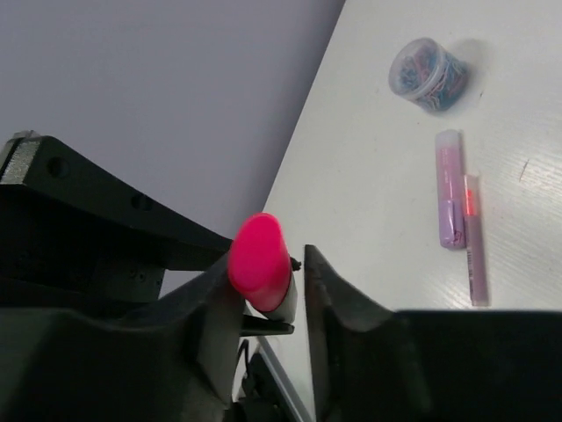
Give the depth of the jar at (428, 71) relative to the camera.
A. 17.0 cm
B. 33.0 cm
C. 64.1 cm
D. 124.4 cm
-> B. 33.0 cm
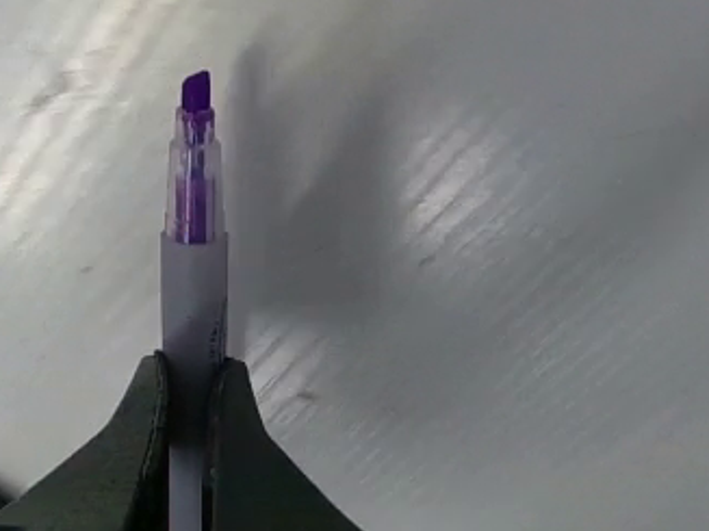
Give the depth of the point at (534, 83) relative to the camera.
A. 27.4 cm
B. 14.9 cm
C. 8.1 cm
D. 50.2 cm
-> B. 14.9 cm
